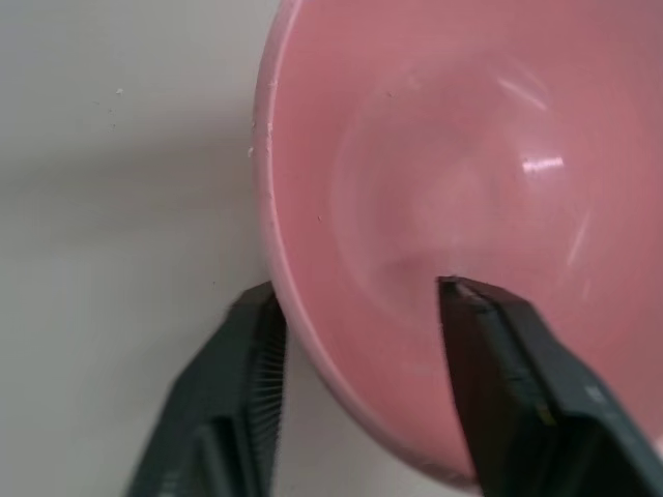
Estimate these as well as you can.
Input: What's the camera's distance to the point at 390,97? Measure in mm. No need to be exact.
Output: 123
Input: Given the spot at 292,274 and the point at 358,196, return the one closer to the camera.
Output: spot at 292,274
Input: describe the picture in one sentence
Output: A close-up from a gripper camera shows two dark gripper fingers straddling the rim of a glossy pink bowl on a light grey surface.
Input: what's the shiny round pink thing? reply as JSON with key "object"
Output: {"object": "bowl"}
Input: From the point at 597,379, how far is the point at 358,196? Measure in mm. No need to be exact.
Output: 79
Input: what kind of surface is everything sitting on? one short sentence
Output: It's a plain, light grey surface with a few small specks on it.
